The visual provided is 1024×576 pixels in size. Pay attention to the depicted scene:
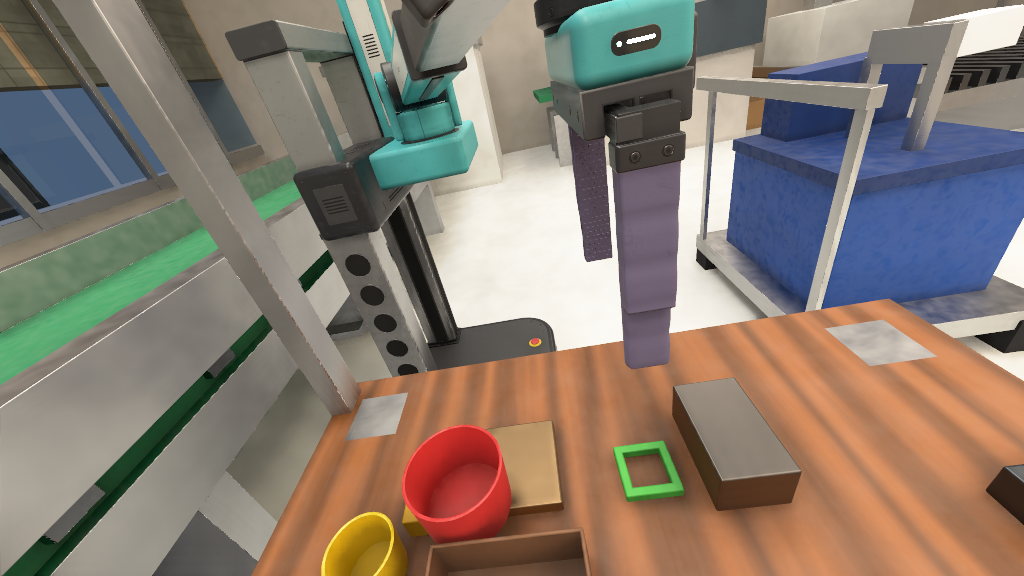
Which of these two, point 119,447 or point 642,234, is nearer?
point 642,234

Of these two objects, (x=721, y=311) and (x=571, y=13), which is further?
(x=721, y=311)

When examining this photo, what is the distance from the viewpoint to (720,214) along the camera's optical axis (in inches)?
104.45

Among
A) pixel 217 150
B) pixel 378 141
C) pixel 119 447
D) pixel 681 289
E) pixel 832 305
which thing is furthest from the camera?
pixel 681 289

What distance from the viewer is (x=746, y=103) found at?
13.063 ft

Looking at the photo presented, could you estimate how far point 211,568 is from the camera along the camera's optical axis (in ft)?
3.322

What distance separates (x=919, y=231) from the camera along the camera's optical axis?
47.61 inches

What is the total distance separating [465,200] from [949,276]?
12.294 feet

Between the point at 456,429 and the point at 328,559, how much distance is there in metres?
0.138

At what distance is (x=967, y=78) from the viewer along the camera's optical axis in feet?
8.393

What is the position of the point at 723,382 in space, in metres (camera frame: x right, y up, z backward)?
(0.206, -0.092, -0.360)

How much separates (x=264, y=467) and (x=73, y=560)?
1075 millimetres

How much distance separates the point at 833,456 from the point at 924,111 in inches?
57.67

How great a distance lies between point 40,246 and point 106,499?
4219 mm

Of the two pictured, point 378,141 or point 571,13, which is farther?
point 378,141

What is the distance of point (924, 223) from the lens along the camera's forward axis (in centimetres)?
119.5

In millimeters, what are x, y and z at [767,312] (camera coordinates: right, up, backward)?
(1066, -102, -1541)

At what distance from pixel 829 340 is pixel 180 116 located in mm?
701

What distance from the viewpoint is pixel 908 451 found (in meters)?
0.317

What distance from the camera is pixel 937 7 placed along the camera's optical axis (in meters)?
5.129

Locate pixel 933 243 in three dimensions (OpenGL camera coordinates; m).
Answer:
(1.406, 0.148, -1.232)

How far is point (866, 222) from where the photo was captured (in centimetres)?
119.3

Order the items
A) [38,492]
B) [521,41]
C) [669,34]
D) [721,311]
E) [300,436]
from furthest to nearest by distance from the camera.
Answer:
[521,41] > [721,311] > [300,436] > [38,492] > [669,34]
